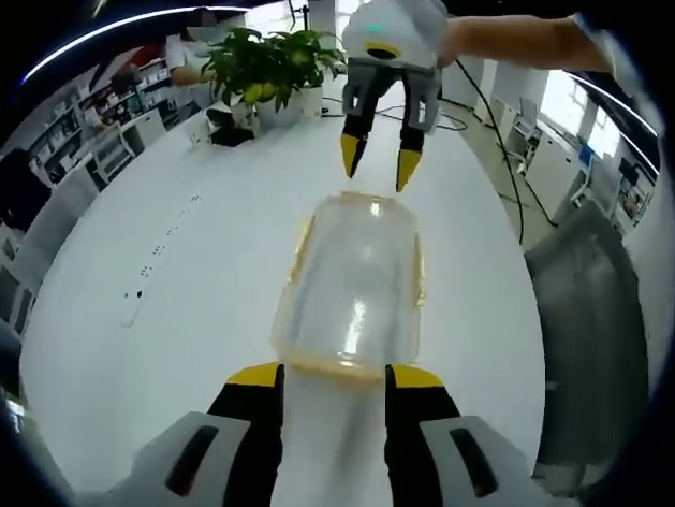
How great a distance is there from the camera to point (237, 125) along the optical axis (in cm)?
54.9

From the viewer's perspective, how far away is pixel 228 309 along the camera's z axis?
0.768ft

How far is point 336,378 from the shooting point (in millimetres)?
194

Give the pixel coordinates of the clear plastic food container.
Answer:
[355,289]

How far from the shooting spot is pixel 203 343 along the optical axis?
207 mm

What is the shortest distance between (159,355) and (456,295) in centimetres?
37.4

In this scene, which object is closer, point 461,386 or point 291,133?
point 461,386

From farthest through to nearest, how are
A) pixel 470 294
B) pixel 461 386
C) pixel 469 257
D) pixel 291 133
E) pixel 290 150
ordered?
pixel 291 133, pixel 290 150, pixel 469 257, pixel 470 294, pixel 461 386

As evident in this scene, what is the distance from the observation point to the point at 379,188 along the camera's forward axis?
37.6 cm

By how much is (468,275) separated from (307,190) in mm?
281

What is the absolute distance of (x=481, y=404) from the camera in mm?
167

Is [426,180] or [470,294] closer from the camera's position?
[470,294]

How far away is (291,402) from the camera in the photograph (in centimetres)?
17.8

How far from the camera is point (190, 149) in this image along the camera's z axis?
0.519 metres

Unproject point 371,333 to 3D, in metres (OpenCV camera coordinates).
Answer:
(0.036, 0.083, 0.224)

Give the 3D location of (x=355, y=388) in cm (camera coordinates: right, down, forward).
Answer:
(1.8, 12.8, 18.8)

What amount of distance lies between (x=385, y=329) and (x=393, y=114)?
72.5cm

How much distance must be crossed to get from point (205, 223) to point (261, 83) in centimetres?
36.7
